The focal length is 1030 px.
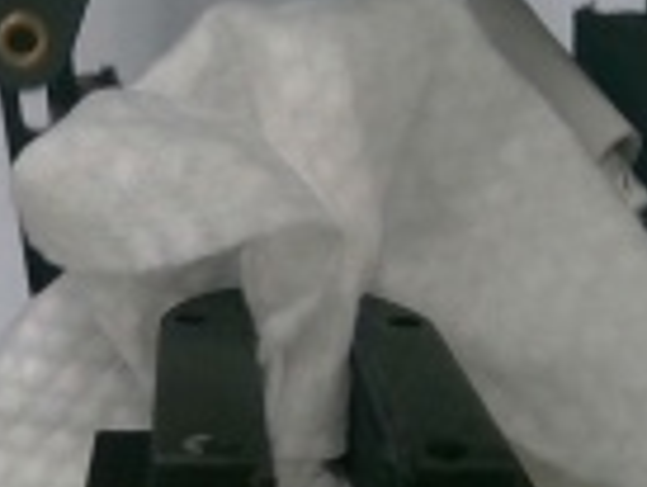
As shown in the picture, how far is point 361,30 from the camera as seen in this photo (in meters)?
0.100

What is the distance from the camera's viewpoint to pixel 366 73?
10.0cm

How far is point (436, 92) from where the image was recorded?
107 millimetres

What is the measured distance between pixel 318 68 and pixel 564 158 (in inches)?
1.12

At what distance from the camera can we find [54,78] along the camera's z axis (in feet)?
0.319

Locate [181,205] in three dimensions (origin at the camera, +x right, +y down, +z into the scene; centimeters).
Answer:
(-1.3, -0.3, 8.9)

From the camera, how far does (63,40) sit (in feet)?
0.339

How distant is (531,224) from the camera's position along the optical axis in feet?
0.348

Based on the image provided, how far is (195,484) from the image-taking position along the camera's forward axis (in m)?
0.072

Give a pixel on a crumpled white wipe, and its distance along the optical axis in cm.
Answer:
(413, 158), 10.8 cm

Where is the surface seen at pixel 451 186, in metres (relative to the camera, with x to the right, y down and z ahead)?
(0.012, -0.006, 0.108)

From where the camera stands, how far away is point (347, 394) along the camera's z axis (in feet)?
0.311
